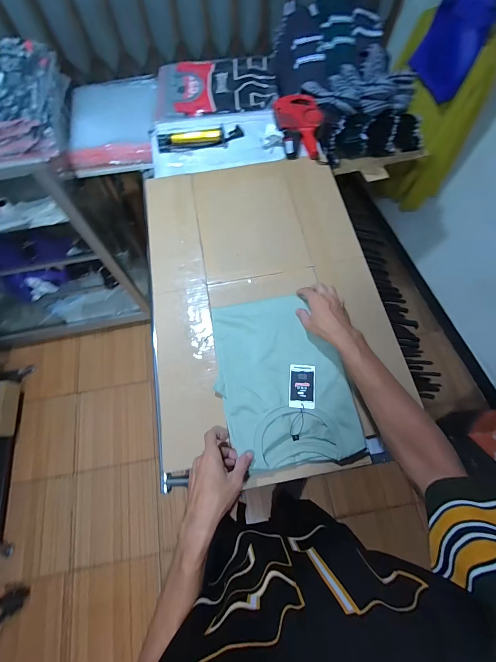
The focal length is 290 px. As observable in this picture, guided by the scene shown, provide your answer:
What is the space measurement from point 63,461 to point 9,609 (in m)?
0.572

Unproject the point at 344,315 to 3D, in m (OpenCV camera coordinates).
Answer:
(0.181, -0.028, 0.550)

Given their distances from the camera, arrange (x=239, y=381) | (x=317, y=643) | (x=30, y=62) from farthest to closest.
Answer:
(x=30, y=62) > (x=239, y=381) > (x=317, y=643)

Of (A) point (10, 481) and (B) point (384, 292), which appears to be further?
(A) point (10, 481)

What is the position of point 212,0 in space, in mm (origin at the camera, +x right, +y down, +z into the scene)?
(-175, -1637, 1449)

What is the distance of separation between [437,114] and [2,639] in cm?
278.5

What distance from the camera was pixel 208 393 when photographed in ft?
1.969

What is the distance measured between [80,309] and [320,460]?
5.014 ft

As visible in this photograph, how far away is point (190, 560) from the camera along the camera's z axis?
0.390 metres

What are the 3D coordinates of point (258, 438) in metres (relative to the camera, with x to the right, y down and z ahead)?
(0.019, 0.199, 0.544)

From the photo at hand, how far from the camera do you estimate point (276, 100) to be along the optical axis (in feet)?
2.791

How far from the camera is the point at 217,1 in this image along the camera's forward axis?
4.765 ft

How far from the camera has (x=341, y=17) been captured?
92.8 cm

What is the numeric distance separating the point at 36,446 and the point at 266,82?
1871 mm

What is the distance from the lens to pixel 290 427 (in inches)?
21.66

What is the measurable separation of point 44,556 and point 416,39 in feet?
8.850

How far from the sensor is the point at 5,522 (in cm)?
133.9

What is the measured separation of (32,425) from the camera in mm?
1513

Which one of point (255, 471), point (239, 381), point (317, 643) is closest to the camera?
point (317, 643)

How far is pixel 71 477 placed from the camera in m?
1.423

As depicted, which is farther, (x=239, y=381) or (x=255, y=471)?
(x=239, y=381)

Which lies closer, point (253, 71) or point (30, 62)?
point (30, 62)

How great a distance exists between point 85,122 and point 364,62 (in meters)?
0.934
